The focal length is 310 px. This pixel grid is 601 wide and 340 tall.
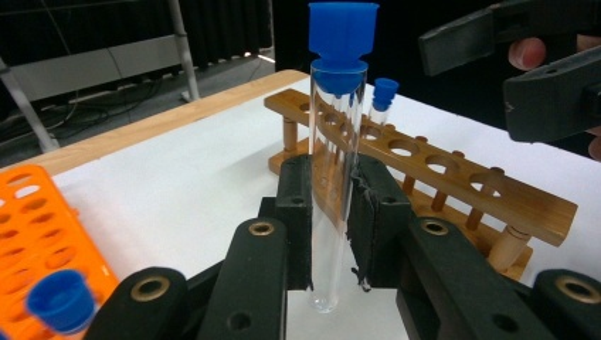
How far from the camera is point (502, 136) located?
1.304 feet

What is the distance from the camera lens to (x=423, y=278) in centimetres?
6.2

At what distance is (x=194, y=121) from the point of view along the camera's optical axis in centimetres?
46.6

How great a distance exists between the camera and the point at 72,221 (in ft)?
0.709

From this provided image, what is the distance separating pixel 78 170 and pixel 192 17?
1.998 m

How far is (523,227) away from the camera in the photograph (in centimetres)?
17.3

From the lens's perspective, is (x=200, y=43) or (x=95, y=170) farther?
(x=200, y=43)

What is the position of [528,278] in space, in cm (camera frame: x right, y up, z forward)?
(17.7, -8.4, 23.7)

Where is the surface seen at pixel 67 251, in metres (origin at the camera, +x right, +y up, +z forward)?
(-0.152, -0.053, 0.199)

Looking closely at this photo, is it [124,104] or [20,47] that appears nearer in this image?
[20,47]

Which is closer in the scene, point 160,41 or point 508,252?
point 508,252

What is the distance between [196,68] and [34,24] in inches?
36.02

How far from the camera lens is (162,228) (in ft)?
0.898

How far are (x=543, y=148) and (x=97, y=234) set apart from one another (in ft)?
1.641

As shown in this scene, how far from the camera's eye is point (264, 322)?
1.89 inches

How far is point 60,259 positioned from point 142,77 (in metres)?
2.113

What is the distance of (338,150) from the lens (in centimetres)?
7.5
